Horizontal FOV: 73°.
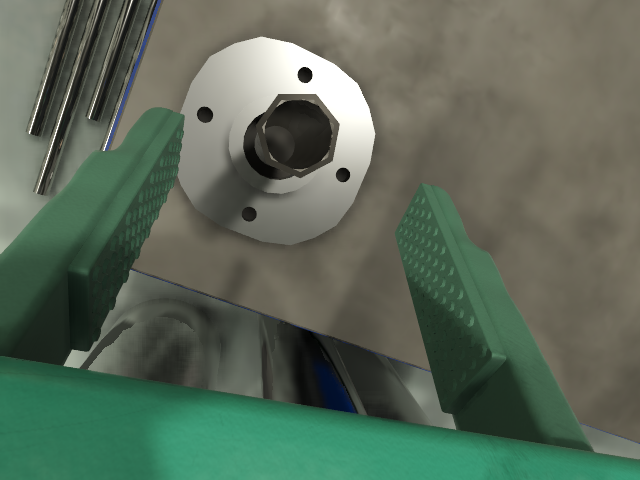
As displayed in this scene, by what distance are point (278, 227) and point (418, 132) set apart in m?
0.14

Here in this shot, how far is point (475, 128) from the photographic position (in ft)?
1.22

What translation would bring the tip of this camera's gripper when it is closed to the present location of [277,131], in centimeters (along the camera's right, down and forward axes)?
(-2.7, -6.4, 20.1)

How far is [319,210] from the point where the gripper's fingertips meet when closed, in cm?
20.6

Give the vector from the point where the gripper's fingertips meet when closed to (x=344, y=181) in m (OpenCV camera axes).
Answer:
(0.027, -0.025, 0.210)

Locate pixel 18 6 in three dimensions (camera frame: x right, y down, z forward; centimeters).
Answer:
(-48.3, -37.4, 69.1)

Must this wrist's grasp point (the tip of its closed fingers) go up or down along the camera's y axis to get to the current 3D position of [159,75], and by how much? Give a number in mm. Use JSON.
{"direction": "up", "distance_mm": 101}

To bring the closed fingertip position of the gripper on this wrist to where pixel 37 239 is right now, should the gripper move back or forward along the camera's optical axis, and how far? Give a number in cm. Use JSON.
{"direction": "back", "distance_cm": 7.2}

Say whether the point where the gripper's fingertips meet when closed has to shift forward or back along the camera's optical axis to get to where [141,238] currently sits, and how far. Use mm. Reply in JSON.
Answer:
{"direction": "back", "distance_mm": 41}

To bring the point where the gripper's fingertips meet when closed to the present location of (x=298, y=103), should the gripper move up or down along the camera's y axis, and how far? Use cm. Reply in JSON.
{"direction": "up", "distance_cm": 3.6}

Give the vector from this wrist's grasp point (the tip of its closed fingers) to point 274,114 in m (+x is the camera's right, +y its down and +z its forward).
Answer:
(-0.016, -0.039, 0.069)

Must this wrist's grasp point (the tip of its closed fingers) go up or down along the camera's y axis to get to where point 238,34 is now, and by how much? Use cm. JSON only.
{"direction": "up", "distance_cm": 13.3}

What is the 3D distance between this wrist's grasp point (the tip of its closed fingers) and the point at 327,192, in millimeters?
206

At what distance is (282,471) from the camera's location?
0.141 ft

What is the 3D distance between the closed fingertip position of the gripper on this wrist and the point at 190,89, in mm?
214

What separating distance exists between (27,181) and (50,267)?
82.1 centimetres

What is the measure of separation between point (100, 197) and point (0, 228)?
0.84 meters

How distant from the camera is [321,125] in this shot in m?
0.20

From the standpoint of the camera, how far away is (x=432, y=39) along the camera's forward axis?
0.35m

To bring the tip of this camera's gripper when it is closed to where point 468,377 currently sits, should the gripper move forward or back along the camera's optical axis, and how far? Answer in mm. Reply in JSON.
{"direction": "back", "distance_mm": 52}
